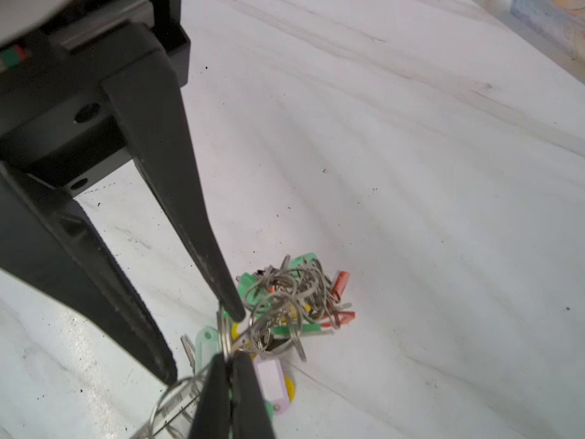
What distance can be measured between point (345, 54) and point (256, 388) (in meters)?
0.39

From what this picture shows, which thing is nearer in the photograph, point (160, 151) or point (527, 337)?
point (160, 151)

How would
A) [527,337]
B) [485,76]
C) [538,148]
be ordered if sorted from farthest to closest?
1. [485,76]
2. [538,148]
3. [527,337]

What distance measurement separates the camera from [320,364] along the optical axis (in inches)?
11.09

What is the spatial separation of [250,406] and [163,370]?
0.113 feet

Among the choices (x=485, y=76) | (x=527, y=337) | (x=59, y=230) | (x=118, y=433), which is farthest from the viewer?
(x=485, y=76)

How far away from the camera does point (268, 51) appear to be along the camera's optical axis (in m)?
0.38

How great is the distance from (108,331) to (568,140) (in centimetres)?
43.8

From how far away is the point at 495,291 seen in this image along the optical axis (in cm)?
31.6

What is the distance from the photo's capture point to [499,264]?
1.060 ft

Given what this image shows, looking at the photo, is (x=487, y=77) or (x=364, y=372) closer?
(x=364, y=372)

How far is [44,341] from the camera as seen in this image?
0.848ft

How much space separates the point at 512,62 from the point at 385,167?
194 mm

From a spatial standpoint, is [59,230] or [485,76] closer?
[59,230]

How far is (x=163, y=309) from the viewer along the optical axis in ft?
0.91

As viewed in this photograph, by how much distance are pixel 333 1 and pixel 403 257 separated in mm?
314

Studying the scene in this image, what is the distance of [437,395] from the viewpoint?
0.29 meters

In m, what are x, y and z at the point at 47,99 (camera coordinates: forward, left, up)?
(0.068, 0.061, 0.028)

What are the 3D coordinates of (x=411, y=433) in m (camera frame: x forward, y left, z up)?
(0.275, -0.083, -0.147)

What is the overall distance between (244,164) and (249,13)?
0.21 meters

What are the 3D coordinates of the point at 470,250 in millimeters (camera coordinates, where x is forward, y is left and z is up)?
(325, -152, -23)

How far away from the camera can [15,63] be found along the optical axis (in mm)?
65

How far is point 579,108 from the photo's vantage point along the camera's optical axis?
1.259 feet
